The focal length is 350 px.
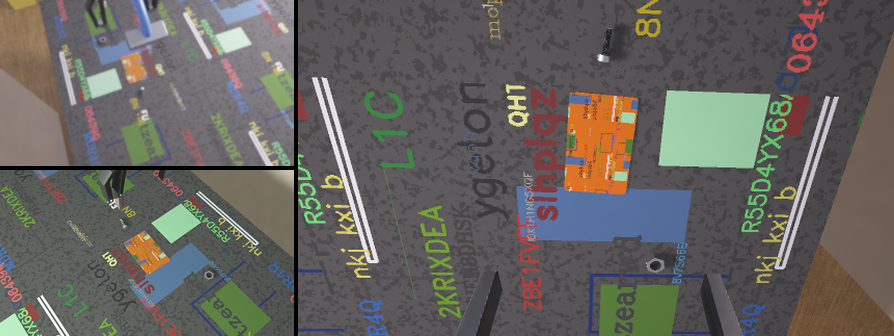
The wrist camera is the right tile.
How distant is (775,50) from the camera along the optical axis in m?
0.26

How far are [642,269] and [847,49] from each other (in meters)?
0.25

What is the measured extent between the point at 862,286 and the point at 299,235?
851mm

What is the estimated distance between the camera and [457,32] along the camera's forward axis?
0.844ft

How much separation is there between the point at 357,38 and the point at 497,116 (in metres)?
0.11

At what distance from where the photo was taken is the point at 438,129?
11.33 inches

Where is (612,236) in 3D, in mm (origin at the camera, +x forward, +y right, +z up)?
(330, 16, -64)

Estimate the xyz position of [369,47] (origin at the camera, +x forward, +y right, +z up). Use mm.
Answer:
(262, -163, 87)

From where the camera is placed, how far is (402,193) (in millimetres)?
312

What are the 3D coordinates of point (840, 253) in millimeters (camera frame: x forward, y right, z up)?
(714, 505, -176)

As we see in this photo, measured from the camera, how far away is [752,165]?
299 mm

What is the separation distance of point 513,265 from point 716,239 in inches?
7.67

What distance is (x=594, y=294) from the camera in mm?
359

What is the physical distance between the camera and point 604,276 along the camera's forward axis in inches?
13.75

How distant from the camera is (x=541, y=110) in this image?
0.921 feet

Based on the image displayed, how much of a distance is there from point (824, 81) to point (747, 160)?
8.2 centimetres

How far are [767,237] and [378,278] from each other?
0.38 metres

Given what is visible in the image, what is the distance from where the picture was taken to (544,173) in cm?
30.4
